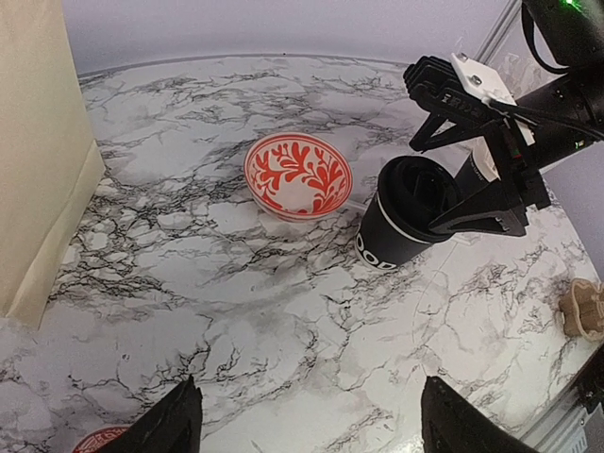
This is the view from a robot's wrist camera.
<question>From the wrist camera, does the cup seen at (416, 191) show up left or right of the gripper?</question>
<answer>Right</answer>
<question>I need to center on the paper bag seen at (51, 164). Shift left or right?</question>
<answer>Left</answer>
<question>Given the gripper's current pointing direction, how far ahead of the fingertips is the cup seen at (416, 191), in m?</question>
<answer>0.194 metres</answer>
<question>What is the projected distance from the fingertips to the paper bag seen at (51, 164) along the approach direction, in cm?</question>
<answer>16.0 centimetres</answer>
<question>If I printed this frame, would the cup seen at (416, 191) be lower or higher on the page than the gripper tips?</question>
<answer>Higher</answer>
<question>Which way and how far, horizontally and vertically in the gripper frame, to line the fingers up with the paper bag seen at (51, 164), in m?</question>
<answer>Left 0.232 metres, up 0.052 metres</answer>
